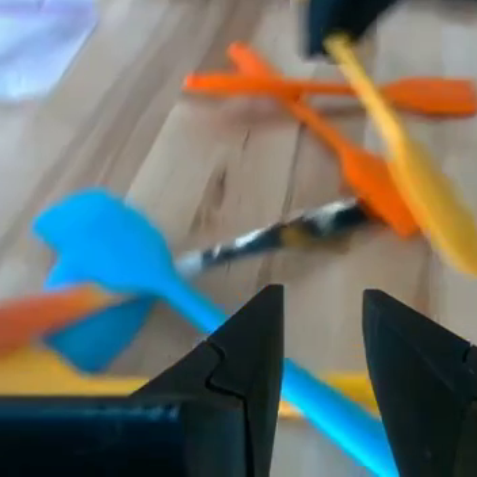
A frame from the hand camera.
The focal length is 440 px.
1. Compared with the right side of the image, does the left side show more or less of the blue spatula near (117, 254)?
more
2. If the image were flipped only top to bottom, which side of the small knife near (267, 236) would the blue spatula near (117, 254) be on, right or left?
left
